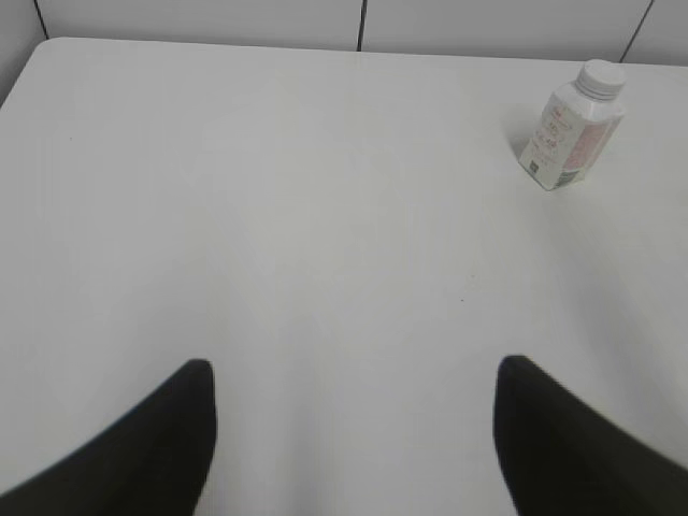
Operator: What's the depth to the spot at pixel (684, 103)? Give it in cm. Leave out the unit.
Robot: 68.9
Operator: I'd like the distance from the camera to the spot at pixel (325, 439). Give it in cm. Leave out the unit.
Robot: 36.1
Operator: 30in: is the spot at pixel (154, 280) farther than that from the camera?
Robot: No.
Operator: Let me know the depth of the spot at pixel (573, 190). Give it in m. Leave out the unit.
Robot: 0.556
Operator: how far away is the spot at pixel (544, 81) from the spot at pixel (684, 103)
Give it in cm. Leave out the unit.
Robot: 18.0
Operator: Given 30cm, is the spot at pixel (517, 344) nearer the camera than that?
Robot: No.
